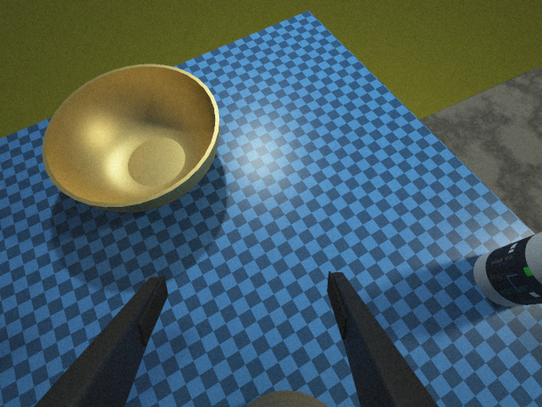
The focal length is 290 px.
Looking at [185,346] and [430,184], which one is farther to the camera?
[430,184]

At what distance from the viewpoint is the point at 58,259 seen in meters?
0.245

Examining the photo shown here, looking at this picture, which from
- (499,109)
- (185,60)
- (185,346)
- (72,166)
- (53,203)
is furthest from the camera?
(185,60)

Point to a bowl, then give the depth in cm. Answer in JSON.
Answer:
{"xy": [133, 138], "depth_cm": 28.7}

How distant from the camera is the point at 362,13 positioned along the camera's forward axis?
1518 mm

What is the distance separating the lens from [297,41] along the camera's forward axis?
34.5 centimetres

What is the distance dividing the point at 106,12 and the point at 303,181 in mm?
1903

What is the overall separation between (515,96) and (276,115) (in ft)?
0.820

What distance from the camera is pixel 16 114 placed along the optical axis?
1303 mm

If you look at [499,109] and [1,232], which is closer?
[1,232]

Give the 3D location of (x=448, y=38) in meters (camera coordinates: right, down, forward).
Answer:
(0.870, -0.808, 1.426)

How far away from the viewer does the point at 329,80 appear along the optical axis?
12.56 inches

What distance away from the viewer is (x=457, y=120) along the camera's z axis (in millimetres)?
292

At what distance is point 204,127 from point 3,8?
2.213 metres

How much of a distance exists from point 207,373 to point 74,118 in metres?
0.237

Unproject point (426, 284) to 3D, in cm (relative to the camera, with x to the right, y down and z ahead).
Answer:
(12.2, 6.4, 22.9)

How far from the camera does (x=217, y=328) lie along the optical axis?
0.721 feet

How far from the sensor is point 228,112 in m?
0.304
